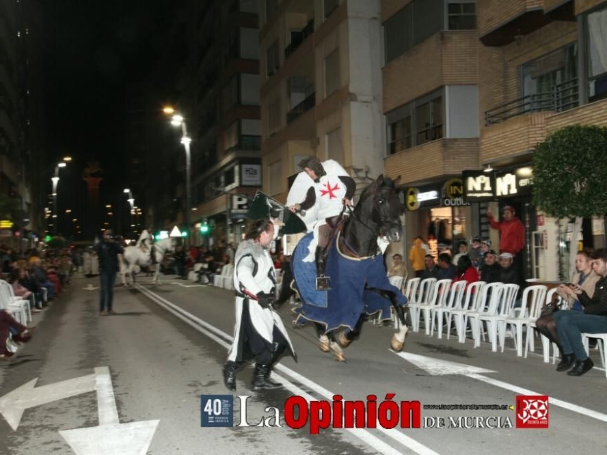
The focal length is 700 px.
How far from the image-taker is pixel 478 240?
46.6 feet

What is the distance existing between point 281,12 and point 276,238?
89.0 feet

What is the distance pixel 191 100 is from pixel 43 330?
52.8 m

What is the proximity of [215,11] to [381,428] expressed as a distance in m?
49.8

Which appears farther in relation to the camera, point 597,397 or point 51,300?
point 51,300

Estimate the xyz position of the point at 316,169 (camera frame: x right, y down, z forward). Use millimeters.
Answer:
(182, -831, 10050)

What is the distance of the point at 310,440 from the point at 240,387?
7.19 ft

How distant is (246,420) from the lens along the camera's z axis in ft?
20.5

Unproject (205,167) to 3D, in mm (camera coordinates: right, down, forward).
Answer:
(-8016, -4887, 56926)

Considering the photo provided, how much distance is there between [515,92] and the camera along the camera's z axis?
19.2 meters

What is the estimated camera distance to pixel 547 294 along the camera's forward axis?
33.0ft

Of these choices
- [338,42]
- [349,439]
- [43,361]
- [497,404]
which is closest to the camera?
[349,439]

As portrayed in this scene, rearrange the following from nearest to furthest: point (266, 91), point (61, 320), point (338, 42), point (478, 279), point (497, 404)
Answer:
point (497, 404) < point (478, 279) < point (61, 320) < point (338, 42) < point (266, 91)

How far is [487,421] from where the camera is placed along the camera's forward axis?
6073mm

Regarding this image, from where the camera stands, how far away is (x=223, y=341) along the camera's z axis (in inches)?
456

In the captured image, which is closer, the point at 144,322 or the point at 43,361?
the point at 43,361

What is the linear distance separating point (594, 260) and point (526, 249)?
10.9m

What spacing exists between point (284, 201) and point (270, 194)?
3596 millimetres

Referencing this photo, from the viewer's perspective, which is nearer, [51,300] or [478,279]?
[478,279]

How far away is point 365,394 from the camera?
23.6 feet

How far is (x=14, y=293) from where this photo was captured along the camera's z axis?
1571 centimetres

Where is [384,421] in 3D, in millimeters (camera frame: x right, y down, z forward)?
(701, 1684, 6053)

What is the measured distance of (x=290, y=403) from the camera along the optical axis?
6600mm
